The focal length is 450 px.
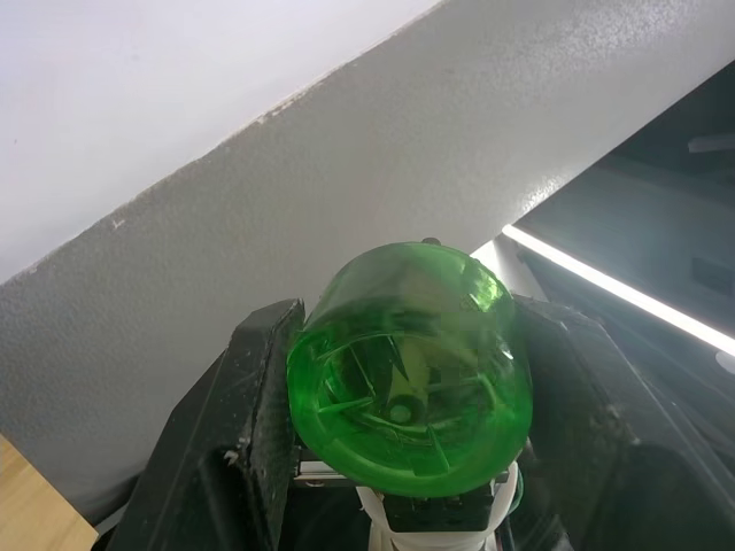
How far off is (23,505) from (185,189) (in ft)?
1.313

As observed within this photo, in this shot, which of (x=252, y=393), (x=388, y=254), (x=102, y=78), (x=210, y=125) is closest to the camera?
(x=252, y=393)

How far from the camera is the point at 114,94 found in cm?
37.1

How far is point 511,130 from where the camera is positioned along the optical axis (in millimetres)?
774

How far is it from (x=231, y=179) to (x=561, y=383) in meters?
0.636

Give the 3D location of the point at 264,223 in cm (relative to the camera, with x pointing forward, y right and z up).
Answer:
(68.3, -15.3, 7.7)

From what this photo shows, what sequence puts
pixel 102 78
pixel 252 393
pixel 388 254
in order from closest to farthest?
pixel 252 393
pixel 388 254
pixel 102 78

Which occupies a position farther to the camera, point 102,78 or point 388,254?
point 102,78

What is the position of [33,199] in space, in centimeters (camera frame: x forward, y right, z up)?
(43.9, -32.4, 7.3)

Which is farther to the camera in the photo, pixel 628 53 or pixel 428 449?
pixel 628 53

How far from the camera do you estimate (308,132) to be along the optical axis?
657mm

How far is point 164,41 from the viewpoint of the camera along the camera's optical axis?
0.354 metres

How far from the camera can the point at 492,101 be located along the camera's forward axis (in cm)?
74.2

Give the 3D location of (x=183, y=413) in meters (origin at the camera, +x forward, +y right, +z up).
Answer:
(0.065, -0.026, -0.020)

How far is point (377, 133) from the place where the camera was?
0.691 metres

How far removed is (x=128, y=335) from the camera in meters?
0.671

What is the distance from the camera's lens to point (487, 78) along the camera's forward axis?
725 mm

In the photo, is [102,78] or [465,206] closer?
[102,78]

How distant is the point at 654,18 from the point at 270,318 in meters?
0.997

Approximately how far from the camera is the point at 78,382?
2.200ft

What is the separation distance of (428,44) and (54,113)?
517mm

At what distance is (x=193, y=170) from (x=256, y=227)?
0.388ft

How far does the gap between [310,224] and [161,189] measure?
0.709 feet
